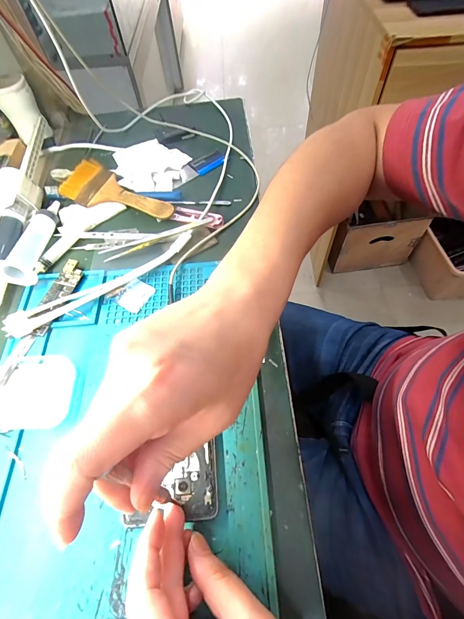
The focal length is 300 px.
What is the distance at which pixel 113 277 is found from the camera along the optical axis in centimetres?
34.4

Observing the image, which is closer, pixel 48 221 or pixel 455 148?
pixel 455 148

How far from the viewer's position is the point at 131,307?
0.323 metres

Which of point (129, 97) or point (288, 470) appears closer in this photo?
point (288, 470)

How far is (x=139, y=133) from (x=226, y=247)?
27.0 centimetres

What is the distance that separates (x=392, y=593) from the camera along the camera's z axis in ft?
1.156

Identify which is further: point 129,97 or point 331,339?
point 129,97

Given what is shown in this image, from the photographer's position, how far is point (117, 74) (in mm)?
983

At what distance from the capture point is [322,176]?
0.793ft

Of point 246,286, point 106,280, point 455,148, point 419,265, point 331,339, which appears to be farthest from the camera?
point 419,265

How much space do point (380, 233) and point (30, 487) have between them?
1.148 m

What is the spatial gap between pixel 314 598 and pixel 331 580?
0.750ft

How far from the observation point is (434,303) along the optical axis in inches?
44.48

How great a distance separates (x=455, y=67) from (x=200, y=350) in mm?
797

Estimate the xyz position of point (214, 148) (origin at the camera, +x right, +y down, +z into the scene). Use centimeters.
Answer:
(-2.7, -24.0, 45.5)

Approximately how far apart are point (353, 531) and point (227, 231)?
0.387 metres

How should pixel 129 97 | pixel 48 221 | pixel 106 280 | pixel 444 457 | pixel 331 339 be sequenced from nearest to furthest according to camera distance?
1. pixel 444 457
2. pixel 106 280
3. pixel 48 221
4. pixel 331 339
5. pixel 129 97

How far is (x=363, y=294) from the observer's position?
1195 mm

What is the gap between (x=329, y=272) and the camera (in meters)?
1.270

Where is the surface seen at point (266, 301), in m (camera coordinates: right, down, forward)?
(0.020, -0.005, 0.181)

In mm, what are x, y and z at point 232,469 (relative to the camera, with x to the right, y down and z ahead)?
(1, 127, 242)

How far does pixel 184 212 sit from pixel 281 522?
1.110 feet

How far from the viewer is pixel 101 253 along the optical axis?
0.363 metres
